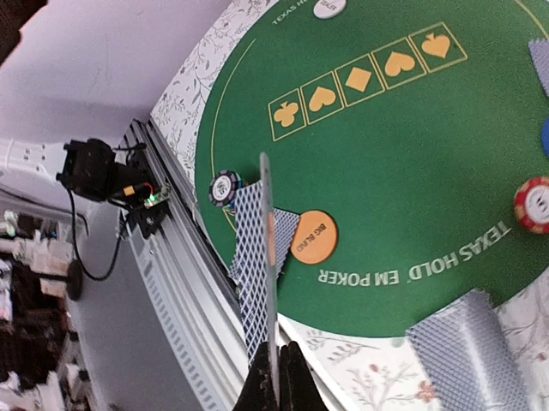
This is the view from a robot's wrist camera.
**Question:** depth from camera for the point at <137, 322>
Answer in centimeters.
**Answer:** 40.9 cm

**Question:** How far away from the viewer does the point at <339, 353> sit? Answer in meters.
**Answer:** 0.225 m

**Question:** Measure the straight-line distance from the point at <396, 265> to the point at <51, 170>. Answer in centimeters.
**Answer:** 44.4 cm

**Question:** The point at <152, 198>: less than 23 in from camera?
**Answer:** yes

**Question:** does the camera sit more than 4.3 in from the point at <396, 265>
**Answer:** yes

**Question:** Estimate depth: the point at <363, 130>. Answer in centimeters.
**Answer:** 25.9 cm

